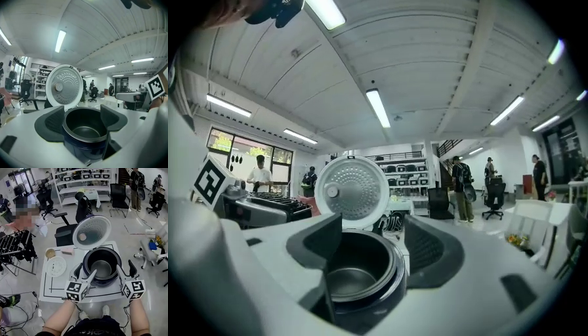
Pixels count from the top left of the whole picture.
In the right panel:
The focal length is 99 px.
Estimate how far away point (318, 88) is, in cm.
142.3
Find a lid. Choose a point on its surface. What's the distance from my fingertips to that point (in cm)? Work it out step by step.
Where the fingertips would meet: pixel (366, 214), depth ≈ 10.7 cm
Lid: pixel (352, 190), depth ≈ 34.6 cm
Ahead = object depth − fingertip depth = 34.6 − 10.7 = 23.9 cm
Right of the fingertips ≈ -6.6 cm
Down from the fingertips ≈ 2.9 cm
Distance = √(ahead² + right² + down²) = √(23.9² + (-6.6)² + 2.9²) = 25.0 cm
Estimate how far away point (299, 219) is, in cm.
88.9
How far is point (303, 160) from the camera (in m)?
4.11
